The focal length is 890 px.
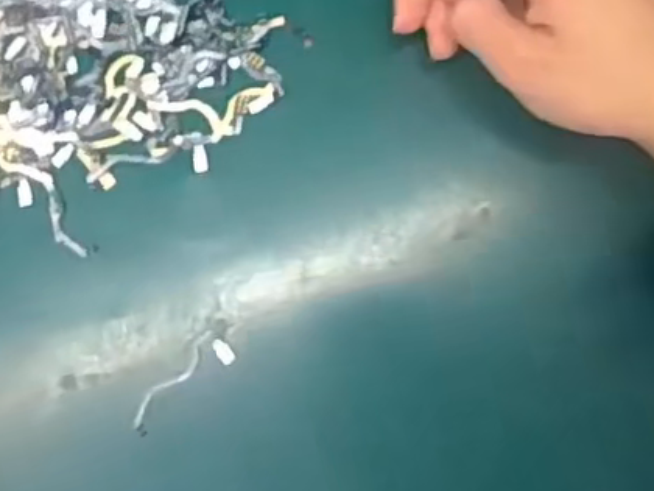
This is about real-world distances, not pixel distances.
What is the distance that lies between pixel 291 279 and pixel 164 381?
7.0 cm

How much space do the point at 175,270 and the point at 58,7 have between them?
125mm

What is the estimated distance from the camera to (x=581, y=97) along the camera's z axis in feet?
1.129

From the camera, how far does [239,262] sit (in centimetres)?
39.5

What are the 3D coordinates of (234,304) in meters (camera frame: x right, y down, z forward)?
(-0.041, 0.026, 0.394)

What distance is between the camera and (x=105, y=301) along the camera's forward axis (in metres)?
0.393

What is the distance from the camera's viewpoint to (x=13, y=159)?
39.1cm

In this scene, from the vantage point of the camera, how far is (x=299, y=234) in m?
0.396

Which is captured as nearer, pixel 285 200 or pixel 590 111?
pixel 590 111

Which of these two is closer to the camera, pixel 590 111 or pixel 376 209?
pixel 590 111

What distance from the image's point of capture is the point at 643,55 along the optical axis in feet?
1.110

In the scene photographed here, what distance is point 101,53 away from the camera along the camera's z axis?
15.51 inches

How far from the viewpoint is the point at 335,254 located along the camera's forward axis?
396 millimetres

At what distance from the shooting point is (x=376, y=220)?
1.304ft

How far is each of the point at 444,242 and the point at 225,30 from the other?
0.446ft

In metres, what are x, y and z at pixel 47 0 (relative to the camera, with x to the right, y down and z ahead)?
(-0.121, -0.106, 0.392)

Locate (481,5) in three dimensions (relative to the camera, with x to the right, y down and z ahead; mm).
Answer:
(62, -95, 353)

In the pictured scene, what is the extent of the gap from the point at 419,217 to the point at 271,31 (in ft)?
0.347

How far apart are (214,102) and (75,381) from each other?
0.445 feet
